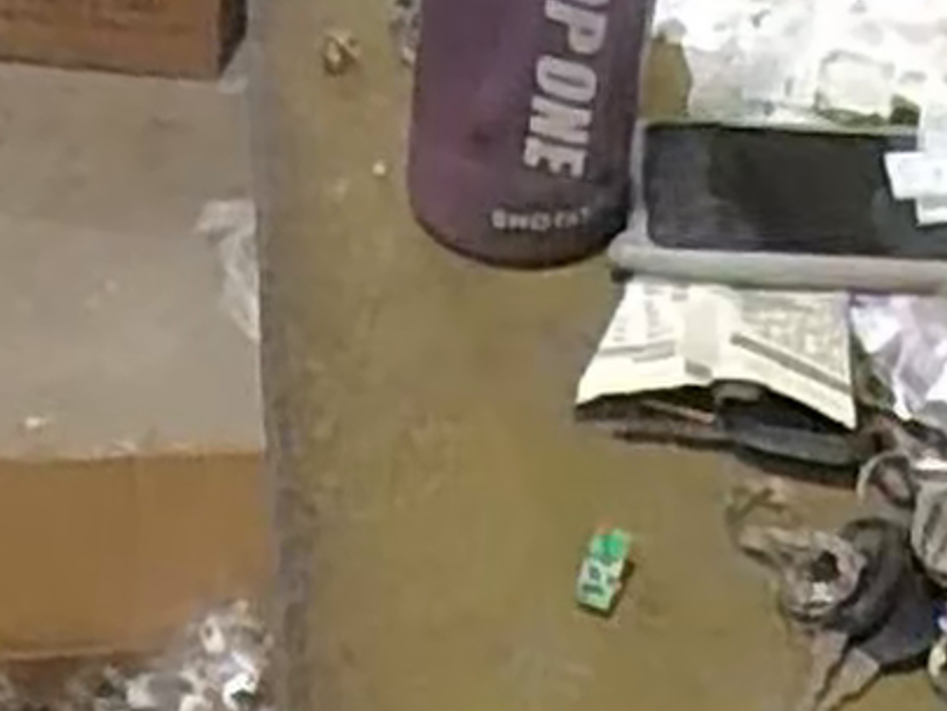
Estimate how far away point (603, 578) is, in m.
0.476
